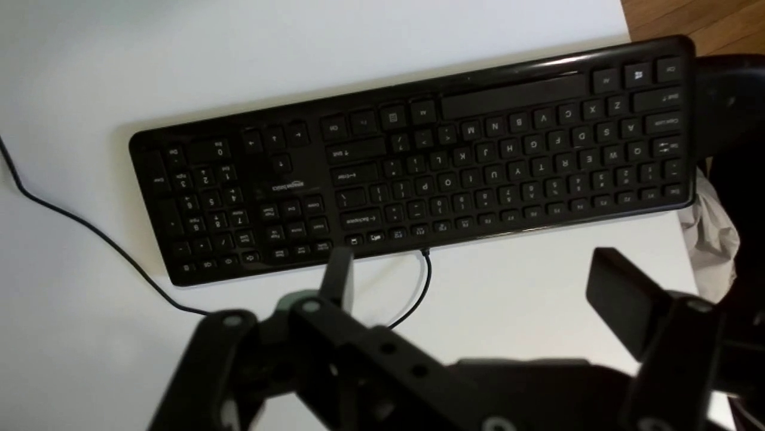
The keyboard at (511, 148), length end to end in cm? 44.6
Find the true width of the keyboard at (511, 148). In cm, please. 13.5
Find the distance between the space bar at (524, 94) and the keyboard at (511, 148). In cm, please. 4.2
